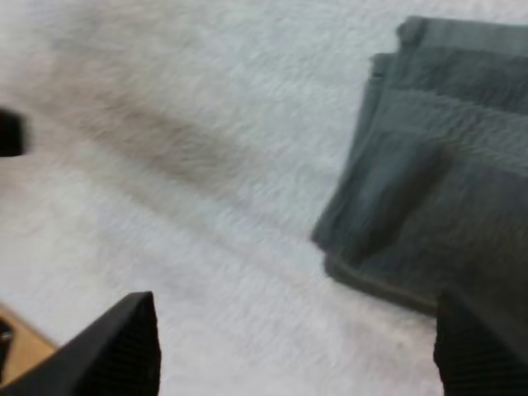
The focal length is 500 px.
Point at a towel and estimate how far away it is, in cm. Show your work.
Position in the image: (424, 216)
Endpoints: (417, 309), (443, 19)
Apparent size = √((443 − 417)² + (309 − 19)²) = 291 px
True size ≈ 17.1 cm
Distance = focal length × true size ÷ apparent size = 500 × 17.1 ÷ 291 = 29.4 cm
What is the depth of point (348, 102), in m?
0.324
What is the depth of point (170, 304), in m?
0.393
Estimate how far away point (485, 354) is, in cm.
9.1
